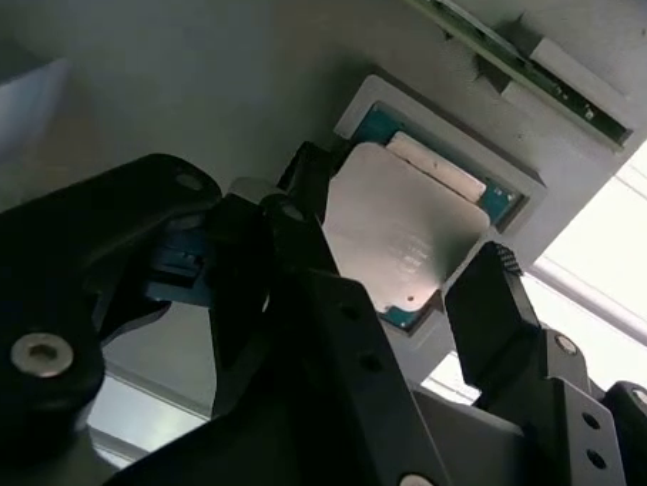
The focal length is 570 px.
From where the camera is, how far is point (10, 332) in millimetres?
67

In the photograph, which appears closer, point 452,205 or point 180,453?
point 180,453

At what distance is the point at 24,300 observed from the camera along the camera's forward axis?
7.2cm

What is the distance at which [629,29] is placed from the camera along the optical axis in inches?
5.32

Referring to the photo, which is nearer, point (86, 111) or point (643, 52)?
point (643, 52)

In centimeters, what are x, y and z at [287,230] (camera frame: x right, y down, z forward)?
(-0.7, -0.2, 11.0)

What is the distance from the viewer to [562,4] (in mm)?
134

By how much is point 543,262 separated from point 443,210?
50 mm

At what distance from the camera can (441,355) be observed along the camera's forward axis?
0.622ft

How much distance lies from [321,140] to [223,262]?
2.36 inches

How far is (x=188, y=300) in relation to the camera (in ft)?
0.356

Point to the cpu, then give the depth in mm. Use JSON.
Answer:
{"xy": [399, 234], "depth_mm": 152}

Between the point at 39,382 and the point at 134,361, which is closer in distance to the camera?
the point at 39,382

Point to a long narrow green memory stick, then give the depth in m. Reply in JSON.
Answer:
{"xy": [451, 20], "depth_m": 0.121}

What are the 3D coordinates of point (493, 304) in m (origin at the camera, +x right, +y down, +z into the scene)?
(0.042, 0.015, 0.136)

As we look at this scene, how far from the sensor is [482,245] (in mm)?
152

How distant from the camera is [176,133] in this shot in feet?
0.522

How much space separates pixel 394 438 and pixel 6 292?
2.00 inches

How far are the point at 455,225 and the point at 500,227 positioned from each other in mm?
14
